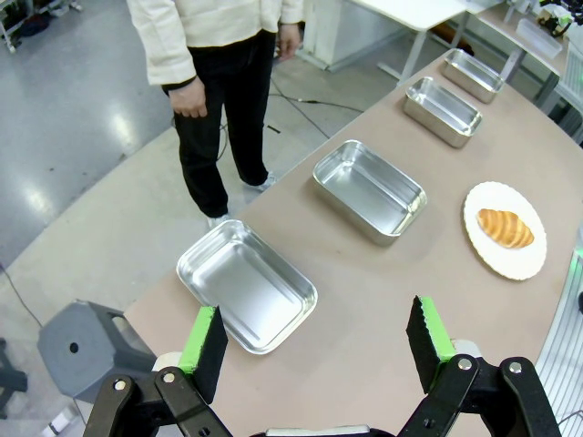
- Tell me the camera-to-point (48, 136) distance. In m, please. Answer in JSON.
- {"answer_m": 1.78}
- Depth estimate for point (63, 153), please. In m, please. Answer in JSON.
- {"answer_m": 1.72}
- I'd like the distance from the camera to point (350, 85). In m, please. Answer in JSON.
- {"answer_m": 2.11}
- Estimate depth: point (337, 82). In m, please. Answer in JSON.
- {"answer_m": 2.11}
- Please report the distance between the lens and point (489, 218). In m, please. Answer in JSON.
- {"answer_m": 0.56}
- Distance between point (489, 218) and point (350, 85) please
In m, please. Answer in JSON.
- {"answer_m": 1.81}
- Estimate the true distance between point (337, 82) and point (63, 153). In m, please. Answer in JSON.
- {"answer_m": 1.88}
